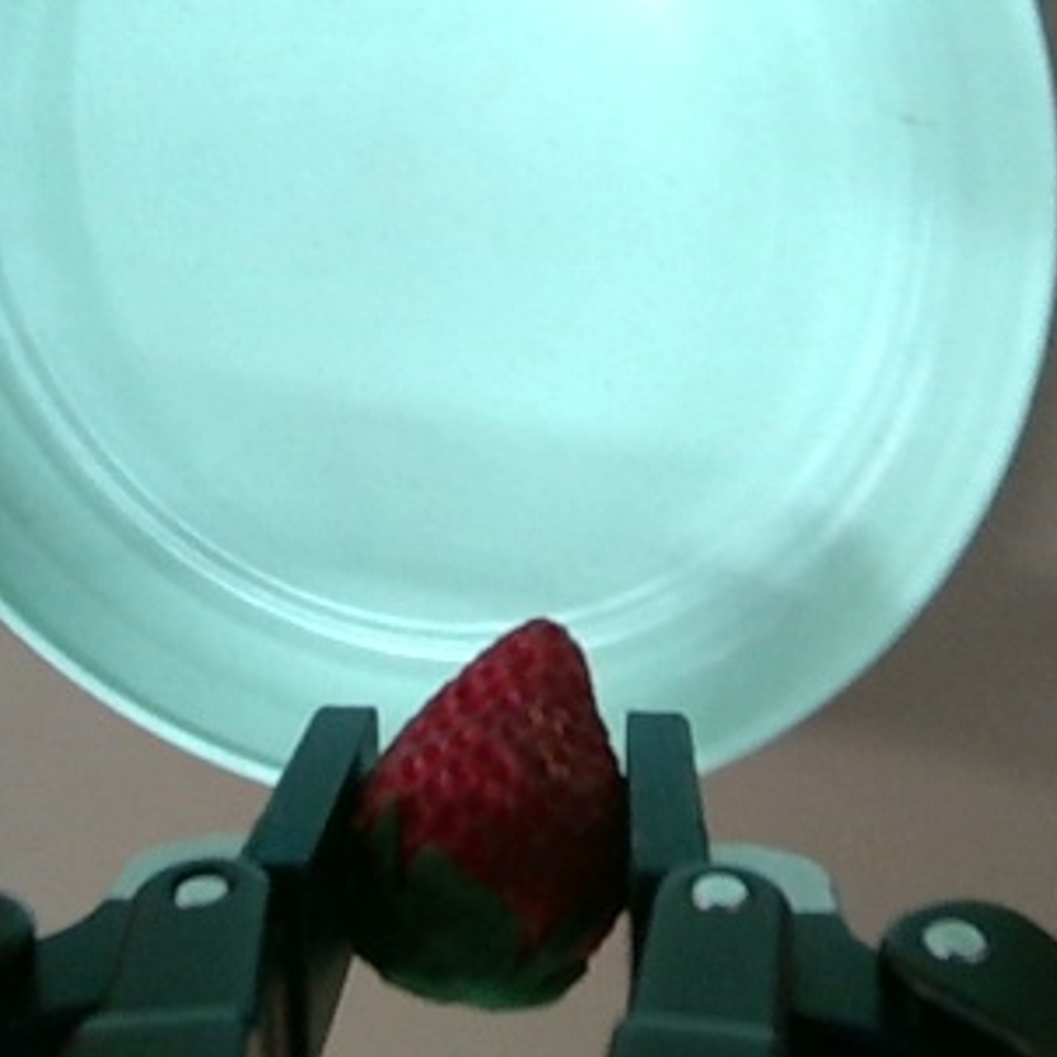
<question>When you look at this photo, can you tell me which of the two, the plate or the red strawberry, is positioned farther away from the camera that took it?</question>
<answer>plate</answer>
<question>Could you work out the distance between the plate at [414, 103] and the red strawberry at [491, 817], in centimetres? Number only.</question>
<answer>11.6</answer>
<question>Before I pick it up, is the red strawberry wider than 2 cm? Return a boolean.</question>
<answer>true</answer>
